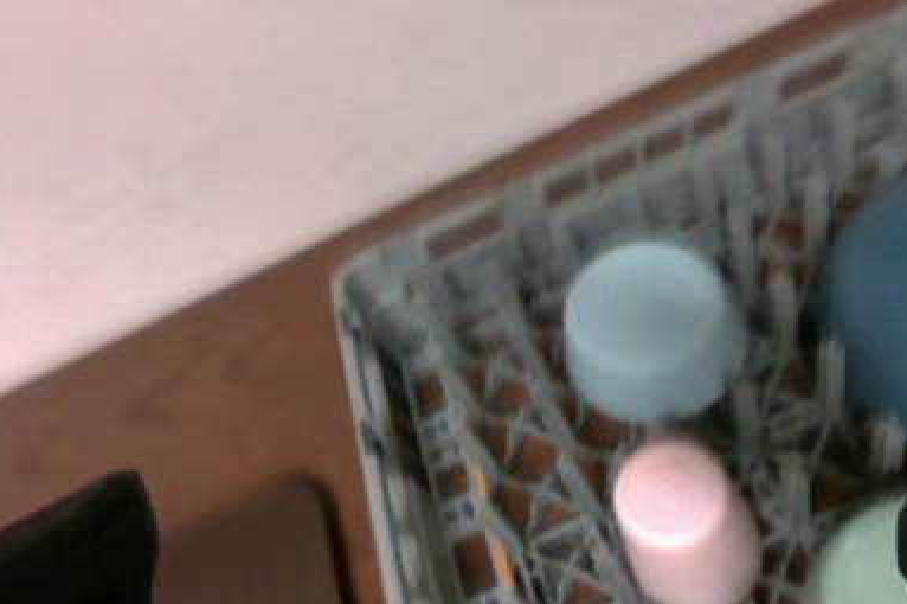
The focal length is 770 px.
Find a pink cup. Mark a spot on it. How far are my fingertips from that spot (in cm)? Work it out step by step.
Where the fingertips would meet: pixel (515, 535), depth ≈ 9.5 cm
Pink cup: pixel (678, 505), depth ≈ 37.4 cm
Forward = object depth - fingertip depth = 37.4 - 9.5 = 27.9 cm
Right of the fingertips ≈ 7.9 cm
Down from the fingertips ≈ 8.9 cm
Straight-line distance = √(forward² + right² + down²) = √(27.9² + 7.9² + 8.9²) = 30.3 cm
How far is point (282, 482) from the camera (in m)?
0.58
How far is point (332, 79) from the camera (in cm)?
63.3
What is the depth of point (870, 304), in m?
0.42
